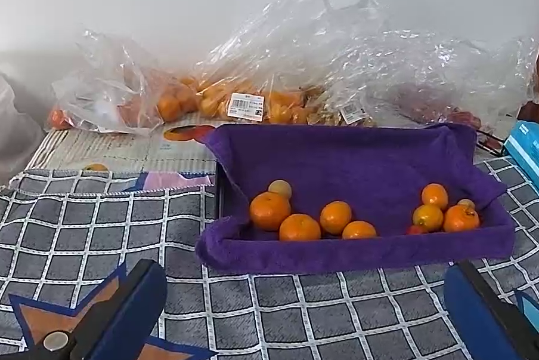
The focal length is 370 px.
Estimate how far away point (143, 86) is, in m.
0.38
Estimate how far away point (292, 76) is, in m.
0.55
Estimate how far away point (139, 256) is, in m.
0.32
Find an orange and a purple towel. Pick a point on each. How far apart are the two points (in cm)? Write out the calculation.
Orange: at (270, 207), depth ≈ 35.9 cm
Purple towel: at (379, 169), depth ≈ 47.8 cm
Difference across the image ≈ 13.6 cm
Depth difference = 47.8 - 35.9 = 11.9 cm
Distance = √(difference across the image² + depth difference²) = √(13.6² + 11.9²) = 18.1 cm
